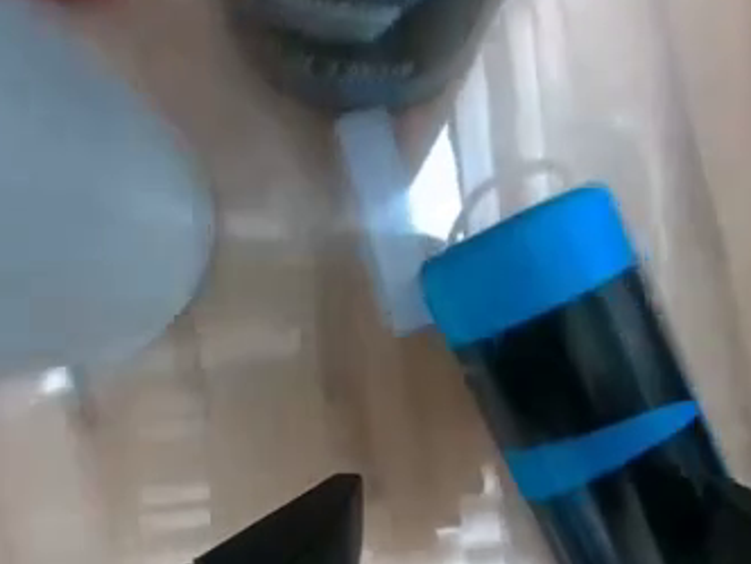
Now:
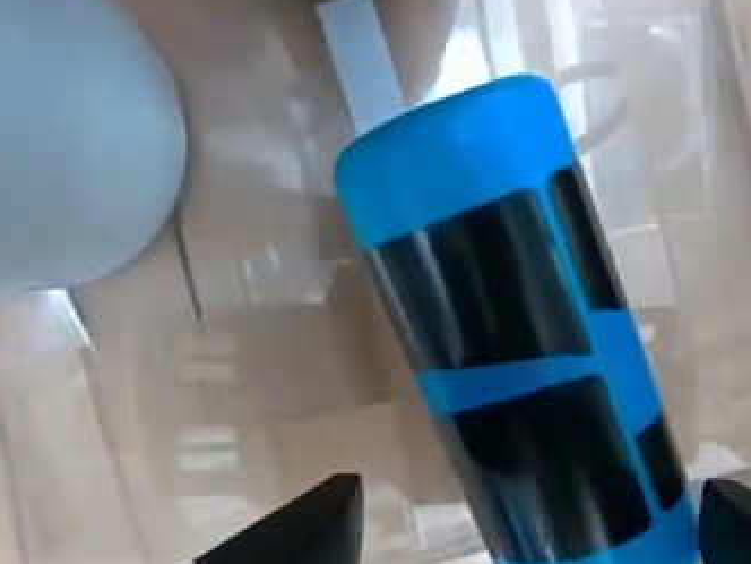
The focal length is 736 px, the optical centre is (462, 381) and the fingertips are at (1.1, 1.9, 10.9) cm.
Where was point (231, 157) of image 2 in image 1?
[246, 250]
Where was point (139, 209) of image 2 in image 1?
[160, 302]
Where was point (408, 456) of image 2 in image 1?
[391, 520]
